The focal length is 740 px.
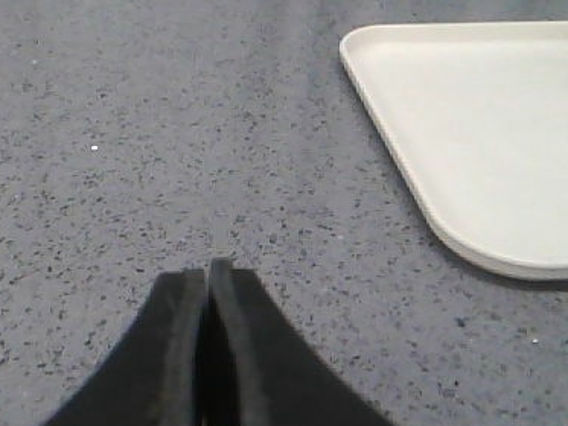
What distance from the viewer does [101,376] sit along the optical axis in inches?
3.34

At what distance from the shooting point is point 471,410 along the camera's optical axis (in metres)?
0.242

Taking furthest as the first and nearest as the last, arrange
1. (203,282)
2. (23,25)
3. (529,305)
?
(23,25)
(529,305)
(203,282)

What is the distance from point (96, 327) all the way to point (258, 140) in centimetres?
13.9

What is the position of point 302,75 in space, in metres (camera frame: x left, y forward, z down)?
(-0.011, 0.420, -0.078)

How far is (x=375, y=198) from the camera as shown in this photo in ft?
1.077

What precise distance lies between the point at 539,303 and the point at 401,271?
49mm

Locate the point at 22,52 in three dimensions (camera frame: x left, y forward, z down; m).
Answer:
(0.153, 0.419, -0.094)

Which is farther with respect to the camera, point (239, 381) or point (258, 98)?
point (258, 98)

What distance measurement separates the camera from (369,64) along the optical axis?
431 millimetres

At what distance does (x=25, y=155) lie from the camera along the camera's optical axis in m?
0.333

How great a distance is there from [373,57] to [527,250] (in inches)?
6.97

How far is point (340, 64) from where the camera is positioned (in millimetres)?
434

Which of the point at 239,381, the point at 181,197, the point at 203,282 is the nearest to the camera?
the point at 239,381

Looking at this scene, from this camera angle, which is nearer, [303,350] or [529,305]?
[303,350]

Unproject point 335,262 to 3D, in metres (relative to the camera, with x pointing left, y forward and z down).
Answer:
(-0.019, 0.292, 0.019)

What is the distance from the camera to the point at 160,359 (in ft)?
0.294

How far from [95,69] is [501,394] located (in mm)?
273

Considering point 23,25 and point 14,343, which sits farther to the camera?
point 23,25

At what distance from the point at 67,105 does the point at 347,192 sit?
0.153 metres

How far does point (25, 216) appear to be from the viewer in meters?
0.297

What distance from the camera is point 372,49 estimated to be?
1.462 feet

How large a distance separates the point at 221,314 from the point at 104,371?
0.021 metres
